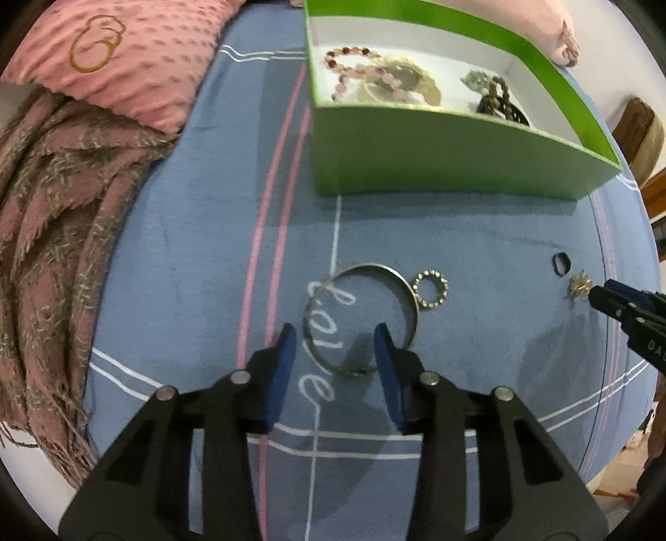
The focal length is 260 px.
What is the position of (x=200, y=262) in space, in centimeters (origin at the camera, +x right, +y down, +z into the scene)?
(-8.0, -0.2, 14.0)

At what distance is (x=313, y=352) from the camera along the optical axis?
0.428 feet

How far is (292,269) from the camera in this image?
0.14 metres

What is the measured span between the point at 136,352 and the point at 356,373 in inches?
5.53

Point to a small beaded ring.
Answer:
[430,289]

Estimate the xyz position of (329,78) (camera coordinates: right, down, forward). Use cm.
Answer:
(-0.3, -16.4, 18.1)

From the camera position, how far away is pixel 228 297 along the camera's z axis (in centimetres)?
13.6

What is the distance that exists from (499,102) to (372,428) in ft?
0.96

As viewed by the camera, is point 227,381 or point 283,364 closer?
point 227,381

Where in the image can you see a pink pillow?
(124,53)

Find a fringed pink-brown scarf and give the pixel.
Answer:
(53, 207)

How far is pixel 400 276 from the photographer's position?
0.460 feet

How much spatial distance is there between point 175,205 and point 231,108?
3.74 inches

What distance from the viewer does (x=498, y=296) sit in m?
0.14

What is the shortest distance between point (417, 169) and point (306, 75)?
148mm

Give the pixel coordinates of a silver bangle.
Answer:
(409, 308)

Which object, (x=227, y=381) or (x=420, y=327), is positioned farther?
(x=420, y=327)

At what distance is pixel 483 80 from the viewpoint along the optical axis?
18.3 centimetres

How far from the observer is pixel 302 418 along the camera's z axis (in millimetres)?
121

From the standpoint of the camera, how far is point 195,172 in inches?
6.07

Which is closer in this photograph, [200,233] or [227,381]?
[227,381]
